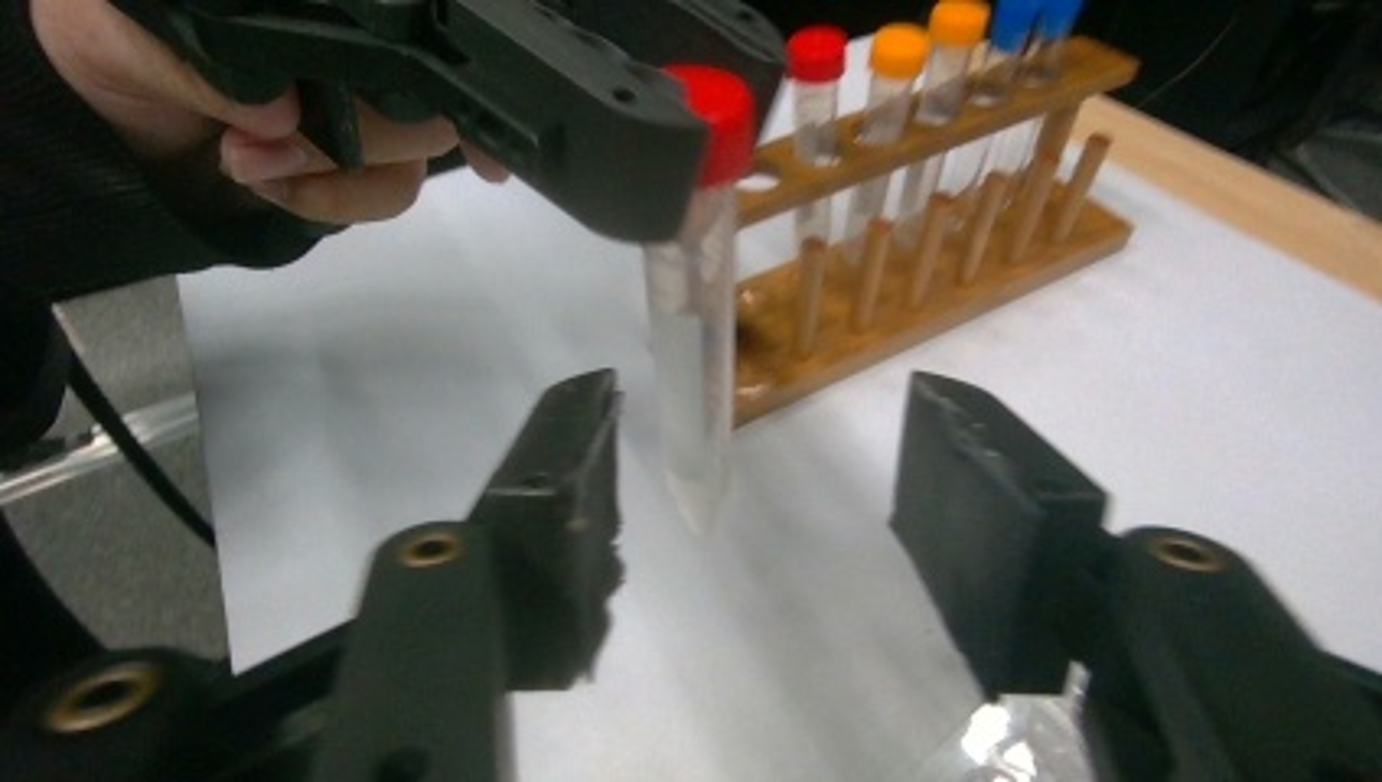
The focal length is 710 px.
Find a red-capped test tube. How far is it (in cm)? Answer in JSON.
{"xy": [689, 265], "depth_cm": 11.7}
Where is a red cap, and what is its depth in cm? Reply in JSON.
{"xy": [718, 89], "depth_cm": 10.9}
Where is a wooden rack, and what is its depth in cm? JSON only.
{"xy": [976, 265], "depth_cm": 32.2}
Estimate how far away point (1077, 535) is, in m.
0.070
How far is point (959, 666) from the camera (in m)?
0.232
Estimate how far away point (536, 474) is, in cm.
7.3
